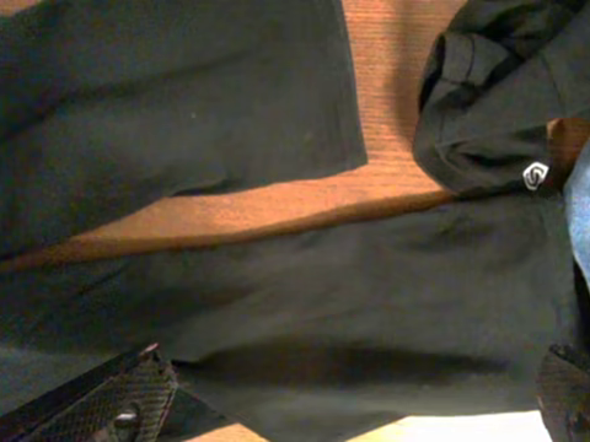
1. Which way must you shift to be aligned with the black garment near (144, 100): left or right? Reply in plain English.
Left, I think.
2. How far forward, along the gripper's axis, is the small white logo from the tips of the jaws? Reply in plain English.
Approx. 16.1 cm.
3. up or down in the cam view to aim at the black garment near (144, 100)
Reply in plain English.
The answer is up.
